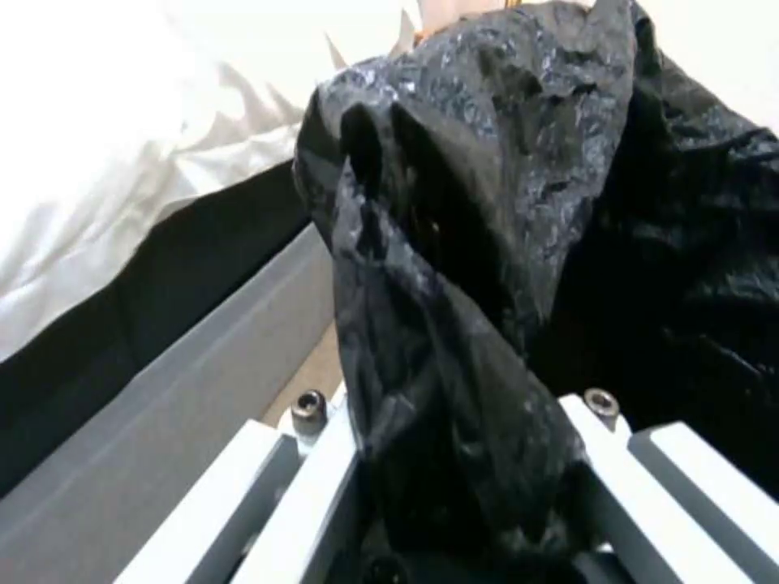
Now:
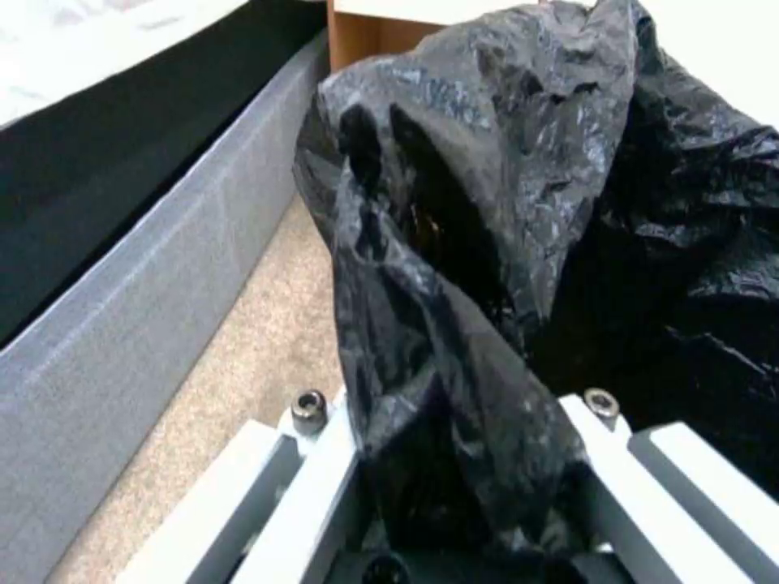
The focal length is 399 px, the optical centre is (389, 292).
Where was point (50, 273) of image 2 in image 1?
[225, 287]
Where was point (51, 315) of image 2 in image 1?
[222, 317]
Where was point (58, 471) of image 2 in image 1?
[209, 431]
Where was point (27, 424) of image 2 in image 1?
[203, 388]
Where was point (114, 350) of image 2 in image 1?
[252, 353]
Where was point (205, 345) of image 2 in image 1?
[299, 370]
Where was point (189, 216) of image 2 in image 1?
[306, 266]
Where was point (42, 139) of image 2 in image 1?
[239, 198]
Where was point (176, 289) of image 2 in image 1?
[291, 319]
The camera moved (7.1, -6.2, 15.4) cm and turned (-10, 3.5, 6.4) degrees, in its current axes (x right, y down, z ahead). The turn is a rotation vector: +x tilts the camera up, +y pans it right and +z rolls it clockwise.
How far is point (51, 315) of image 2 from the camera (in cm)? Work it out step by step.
Match in image 1: (222, 317)
Lens distortion: small
With the camera's turn undone = (222, 317) rotated by (10, -3.5, -6.4) degrees = (193, 267)
Parallax in x = 193 - 51 = 142 px
Pixels from centre = 193 - 389 = -196 px
Depth = (focal length × move right - pixels from centre × move ahead) / parallax = (399 × 7.1 - (-196) × 15.4) / 142 = (2832.9 - (-3018.4)) / 142 = 5851.3 / 142 = 41.2 cm
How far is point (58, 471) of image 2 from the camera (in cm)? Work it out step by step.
Match in image 1: (209, 431)
Lens distortion: small, but non-square pixels can throw off triangulation
Depth ≈ 41.5 cm
